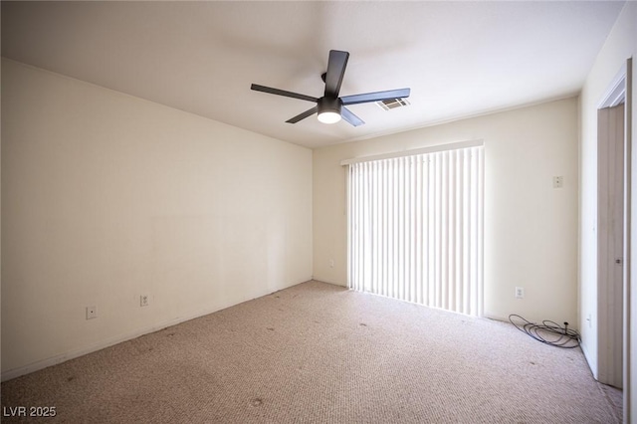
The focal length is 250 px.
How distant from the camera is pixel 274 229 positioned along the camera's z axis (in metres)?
4.18

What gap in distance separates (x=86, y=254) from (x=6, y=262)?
47 centimetres

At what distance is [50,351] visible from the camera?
2.14 m

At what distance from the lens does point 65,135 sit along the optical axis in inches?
87.7

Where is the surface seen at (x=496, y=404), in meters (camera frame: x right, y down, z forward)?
(1.24, 1.35, 1.73)

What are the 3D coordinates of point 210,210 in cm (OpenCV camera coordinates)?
(-145, -2, 332)

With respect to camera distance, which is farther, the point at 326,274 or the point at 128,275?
the point at 326,274

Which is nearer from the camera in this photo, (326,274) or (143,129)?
(143,129)

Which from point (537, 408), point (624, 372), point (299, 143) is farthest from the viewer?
point (299, 143)

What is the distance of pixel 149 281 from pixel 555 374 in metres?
3.94

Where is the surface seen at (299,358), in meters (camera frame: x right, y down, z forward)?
(-0.18, 1.34, 2.27)

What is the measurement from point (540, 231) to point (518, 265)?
0.46 meters

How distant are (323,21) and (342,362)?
2.64 meters

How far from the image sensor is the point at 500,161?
3.00 meters

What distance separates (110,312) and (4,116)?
1868 mm

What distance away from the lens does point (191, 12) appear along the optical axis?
1525 millimetres

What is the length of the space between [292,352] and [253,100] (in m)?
2.62

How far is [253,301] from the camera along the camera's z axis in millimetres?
3719

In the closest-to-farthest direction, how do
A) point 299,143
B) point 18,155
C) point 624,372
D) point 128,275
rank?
point 624,372 < point 18,155 < point 128,275 < point 299,143

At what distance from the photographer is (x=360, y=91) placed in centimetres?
247

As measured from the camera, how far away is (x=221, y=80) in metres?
2.30

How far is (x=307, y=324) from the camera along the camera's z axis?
2928mm

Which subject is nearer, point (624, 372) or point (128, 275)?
point (624, 372)
